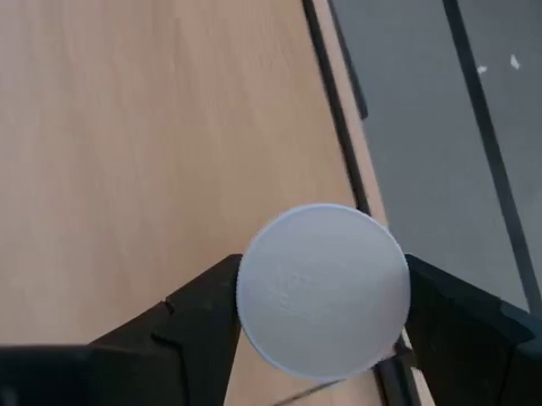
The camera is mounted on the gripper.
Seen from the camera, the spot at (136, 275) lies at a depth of 7.1 in.
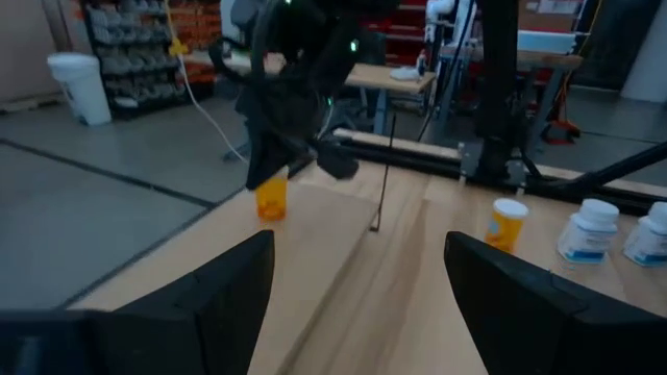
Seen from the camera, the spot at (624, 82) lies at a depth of 170.7 in.
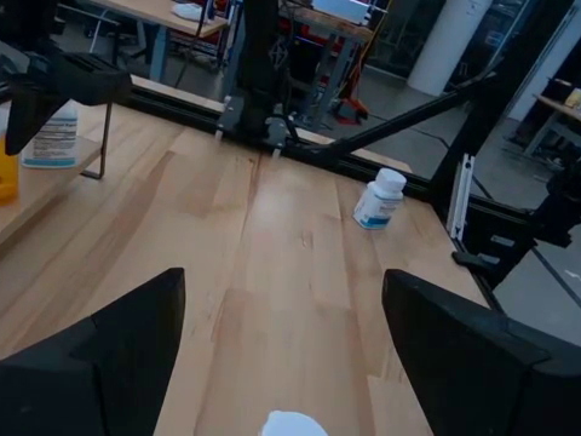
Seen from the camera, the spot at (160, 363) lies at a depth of 3.3 in.
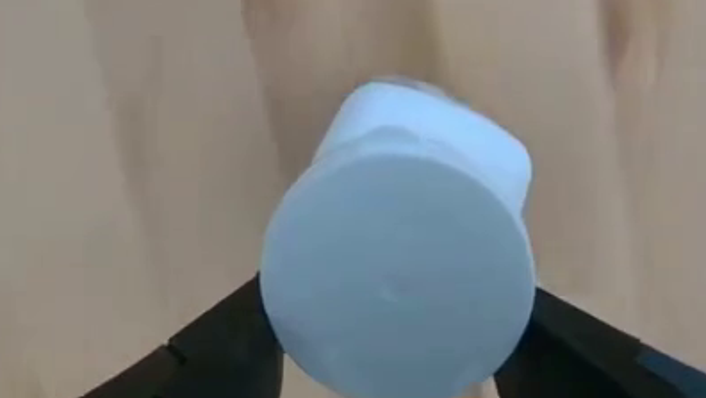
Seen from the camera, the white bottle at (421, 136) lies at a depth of 3.3 in.
